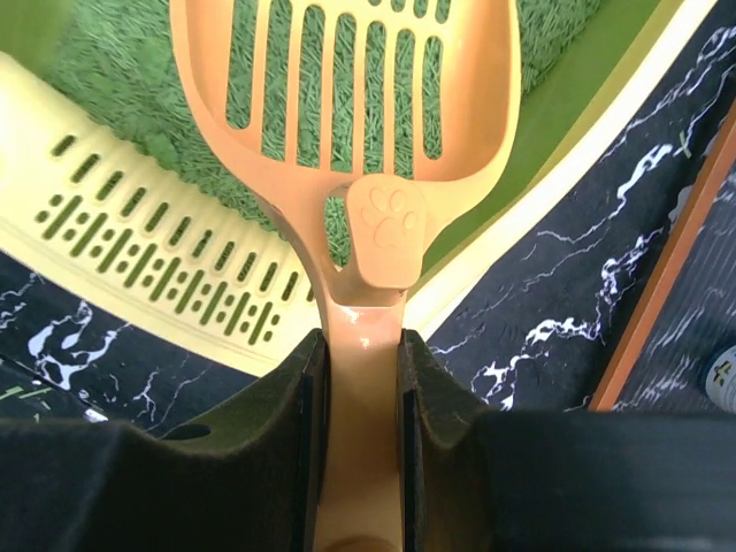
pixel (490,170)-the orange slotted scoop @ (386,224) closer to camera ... orange slotted scoop @ (386,224)
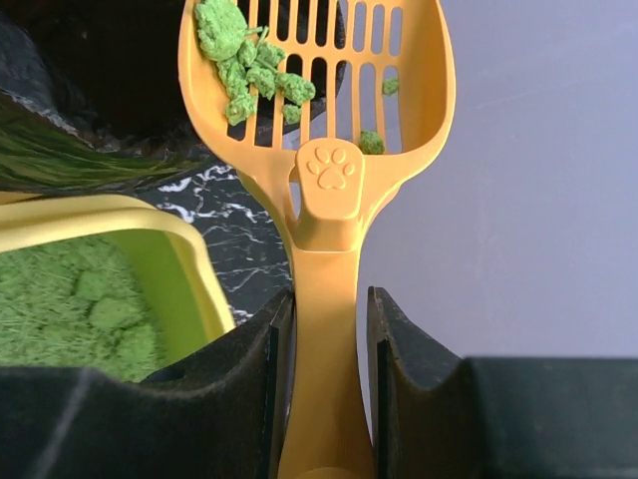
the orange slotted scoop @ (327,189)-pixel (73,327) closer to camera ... orange slotted scoop @ (327,189)
